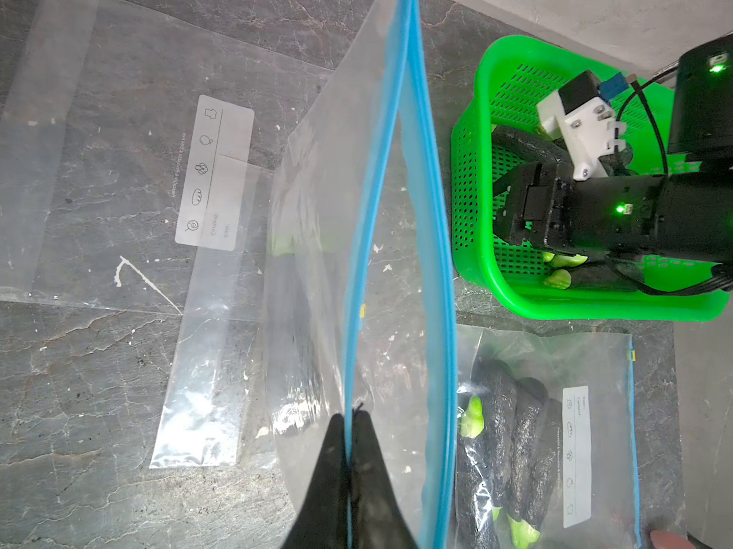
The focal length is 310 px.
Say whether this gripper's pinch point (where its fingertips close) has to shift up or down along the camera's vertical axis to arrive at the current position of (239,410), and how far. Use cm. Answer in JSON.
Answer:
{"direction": "down", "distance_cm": 7.1}

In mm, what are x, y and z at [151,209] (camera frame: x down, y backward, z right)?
(-56, -269, -198)

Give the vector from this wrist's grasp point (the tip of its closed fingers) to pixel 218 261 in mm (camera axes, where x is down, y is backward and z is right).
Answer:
(-59, -189, -137)

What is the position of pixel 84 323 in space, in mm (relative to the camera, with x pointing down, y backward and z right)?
(38, -246, -237)

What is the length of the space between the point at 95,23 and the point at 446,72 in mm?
382

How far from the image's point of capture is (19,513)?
225 millimetres

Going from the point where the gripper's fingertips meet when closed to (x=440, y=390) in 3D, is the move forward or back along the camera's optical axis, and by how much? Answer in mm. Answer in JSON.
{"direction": "back", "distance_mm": 26}

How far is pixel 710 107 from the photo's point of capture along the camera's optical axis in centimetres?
19.4

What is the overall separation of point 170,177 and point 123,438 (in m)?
0.217

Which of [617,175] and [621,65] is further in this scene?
[621,65]

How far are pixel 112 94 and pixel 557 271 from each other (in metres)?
0.531

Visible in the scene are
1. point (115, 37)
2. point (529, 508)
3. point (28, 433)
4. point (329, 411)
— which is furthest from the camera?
point (529, 508)

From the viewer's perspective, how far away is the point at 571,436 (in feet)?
1.261

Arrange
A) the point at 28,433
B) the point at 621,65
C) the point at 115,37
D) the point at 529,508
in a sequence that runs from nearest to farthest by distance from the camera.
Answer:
the point at 28,433
the point at 115,37
the point at 529,508
the point at 621,65

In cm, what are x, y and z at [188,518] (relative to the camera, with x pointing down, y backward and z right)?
(19.7, -26.4, -15.4)

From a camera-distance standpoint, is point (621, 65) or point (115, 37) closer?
point (115, 37)

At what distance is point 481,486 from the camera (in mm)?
333

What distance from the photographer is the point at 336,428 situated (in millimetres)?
86

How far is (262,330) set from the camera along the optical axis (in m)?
0.296

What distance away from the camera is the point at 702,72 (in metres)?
0.194

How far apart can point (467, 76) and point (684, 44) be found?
418 mm

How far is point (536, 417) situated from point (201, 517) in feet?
1.147

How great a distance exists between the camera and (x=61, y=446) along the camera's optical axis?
0.236 m

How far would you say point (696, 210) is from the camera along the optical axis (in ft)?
0.684

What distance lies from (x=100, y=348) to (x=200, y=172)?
168 mm

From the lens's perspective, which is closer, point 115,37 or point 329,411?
point 329,411

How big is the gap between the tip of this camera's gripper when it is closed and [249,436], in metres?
0.235
